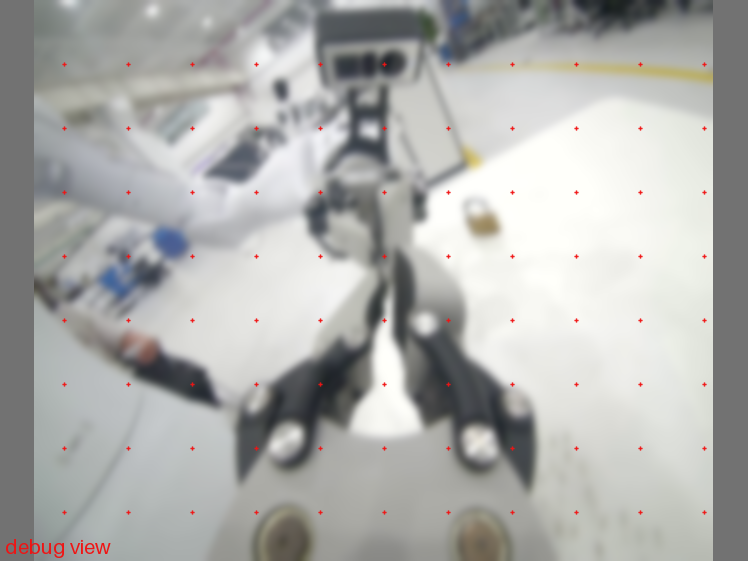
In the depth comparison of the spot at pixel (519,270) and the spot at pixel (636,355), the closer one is the spot at pixel (636,355).
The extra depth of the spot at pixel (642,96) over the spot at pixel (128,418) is 121.1 cm.
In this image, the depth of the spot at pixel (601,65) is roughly 205.6 cm.
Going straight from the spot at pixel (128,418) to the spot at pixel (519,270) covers 47.4 cm.
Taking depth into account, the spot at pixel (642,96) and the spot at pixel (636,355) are 240.3 cm apart.
